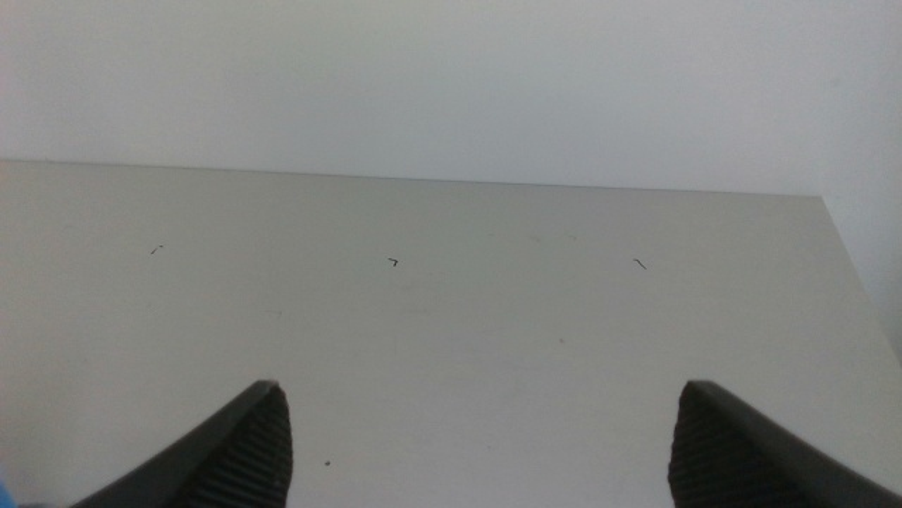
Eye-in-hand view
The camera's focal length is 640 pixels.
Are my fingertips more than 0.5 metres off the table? nope
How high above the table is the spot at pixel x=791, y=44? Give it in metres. Its height is 0.143 metres.
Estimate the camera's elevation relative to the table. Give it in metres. It's 0.341 metres up.
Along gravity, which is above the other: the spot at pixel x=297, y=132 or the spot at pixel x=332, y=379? It's the spot at pixel x=297, y=132.
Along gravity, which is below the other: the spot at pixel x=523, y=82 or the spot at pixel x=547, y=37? The spot at pixel x=523, y=82 is lower.
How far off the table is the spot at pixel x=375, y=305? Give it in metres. Its height is 0.000 metres.
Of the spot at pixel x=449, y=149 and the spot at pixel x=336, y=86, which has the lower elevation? It's the spot at pixel x=449, y=149.
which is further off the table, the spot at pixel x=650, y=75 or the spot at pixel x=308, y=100 The spot at pixel x=650, y=75 is higher.
